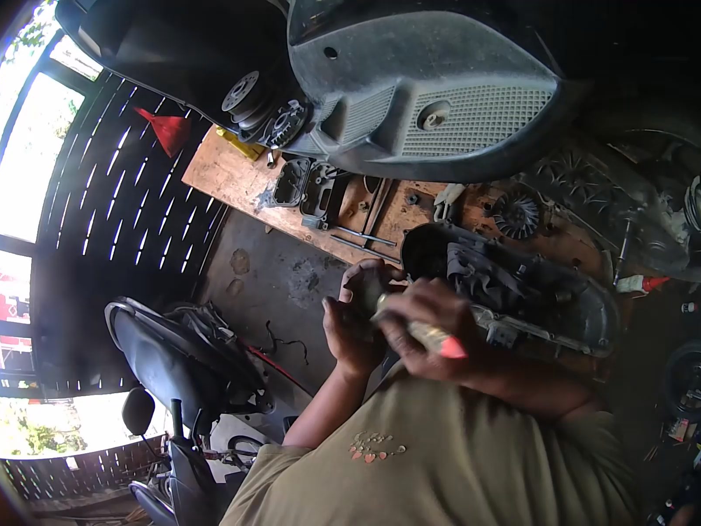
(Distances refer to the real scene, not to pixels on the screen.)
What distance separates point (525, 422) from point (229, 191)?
96.5 centimetres

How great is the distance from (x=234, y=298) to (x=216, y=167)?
1.04 metres

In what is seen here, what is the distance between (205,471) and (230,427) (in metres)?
1.30

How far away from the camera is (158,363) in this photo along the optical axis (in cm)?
86.7

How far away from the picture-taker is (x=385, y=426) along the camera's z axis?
0.24 m

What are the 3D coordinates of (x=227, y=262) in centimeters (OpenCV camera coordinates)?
(-86.0, -0.6, 176.2)

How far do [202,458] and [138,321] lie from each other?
2.548ft

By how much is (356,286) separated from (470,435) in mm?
197

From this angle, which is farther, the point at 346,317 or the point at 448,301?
the point at 346,317

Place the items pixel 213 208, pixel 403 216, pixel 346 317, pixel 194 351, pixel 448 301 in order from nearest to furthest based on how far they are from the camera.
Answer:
pixel 448 301 → pixel 346 317 → pixel 403 216 → pixel 194 351 → pixel 213 208

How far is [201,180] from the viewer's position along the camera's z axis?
92.7 cm

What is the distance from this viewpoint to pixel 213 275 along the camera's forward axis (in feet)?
5.94

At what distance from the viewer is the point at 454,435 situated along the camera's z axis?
20.0cm

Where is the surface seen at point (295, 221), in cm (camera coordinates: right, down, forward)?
(-15.1, -11.3, 72.6)

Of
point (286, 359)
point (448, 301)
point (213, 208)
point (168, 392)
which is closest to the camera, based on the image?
point (448, 301)

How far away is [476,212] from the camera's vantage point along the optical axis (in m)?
0.57

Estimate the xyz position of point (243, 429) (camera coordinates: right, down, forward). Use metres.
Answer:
(-0.730, 1.106, 1.462)

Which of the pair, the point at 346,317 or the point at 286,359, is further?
the point at 286,359

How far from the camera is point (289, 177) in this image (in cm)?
72.3

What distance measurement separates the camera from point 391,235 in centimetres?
62.8

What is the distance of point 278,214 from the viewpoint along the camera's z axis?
29.15 inches

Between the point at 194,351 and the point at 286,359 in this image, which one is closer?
the point at 194,351

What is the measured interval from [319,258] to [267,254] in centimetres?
37.3
